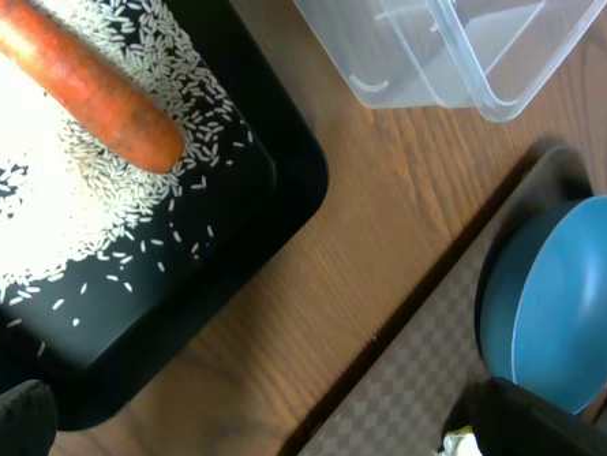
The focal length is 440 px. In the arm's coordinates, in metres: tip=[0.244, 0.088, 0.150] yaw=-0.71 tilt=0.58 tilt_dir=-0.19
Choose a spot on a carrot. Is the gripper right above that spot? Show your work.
Carrot: at (93, 90)
Going straight down, the gripper lands at: (114, 262)
Offset right in the image ≈ -0.010 m
Offset up in the image ≈ 0.081 m
Image right, in the arm's axes = (cos(yaw), sin(yaw)) = (cos(-0.71), sin(-0.71)) = (0.758, -0.652)
Image up, in the arm's axes = (-sin(yaw), cos(yaw)) = (0.652, 0.758)
Move = offset right × image right + offset up × image up = -0.010 × (0.758, -0.652) + 0.081 × (0.652, 0.758) = (0.045, 0.068) m
Target = tip + move = (0.244, 0.088) + (0.045, 0.068) = (0.289, 0.156) m
Length of the move = √(0.045² + 0.068²) = 0.082 m
Lined up (within 0.02 m)? 0.082 ≥ 0.02, so no
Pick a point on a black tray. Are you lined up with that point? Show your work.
Black tray: at (102, 359)
Going straight down, the gripper lands at: (114, 262)
Offset right in the image ≈ -0.009 m
Offset up in the image ≈ -0.051 m
Image right, in the arm's axes = (cos(yaw), sin(yaw)) = (cos(-0.71), sin(-0.71)) = (0.758, -0.652)
Image up, in the arm's axes = (-sin(yaw), cos(yaw)) = (0.652, 0.758)
Move = offset right × image right + offset up × image up = -0.009 × (0.758, -0.652) + (-0.051) × (0.652, 0.758) = (-0.040, -0.033) m
Target = tip + move = (0.244, 0.088) + (-0.040, -0.033) = (0.204, 0.055) m
Length of the move = √((-0.040)² + (-0.033)²) = 0.052 m
Lined up (within 0.02 m)? 0.052 ≥ 0.02, so no
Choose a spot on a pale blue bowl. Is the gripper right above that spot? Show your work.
Pale blue bowl: at (566, 279)
Going straight down, the gripper lands at: (114, 262)
Offset right in the image ≈ 0.414 m
Offset up in the image ≈ -0.055 m
Image right, in the arm's axes = (cos(yaw), sin(yaw)) = (cos(-0.71), sin(-0.71)) = (0.758, -0.652)
Image up, in the arm's axes = (-sin(yaw), cos(yaw)) = (0.652, 0.758)
Move = offset right × image right + offset up × image up = 0.414 × (0.758, -0.652) + (-0.055) × (0.652, 0.758) = (0.278, -0.312) m
Target = tip + move = (0.244, 0.088) + (0.278, -0.312) = (0.522, -0.224) m
Length of the move = √(0.278² + (-0.312)²) = 0.418 m
Lined up (within 0.02 m)? 0.418 ≥ 0.02, so no
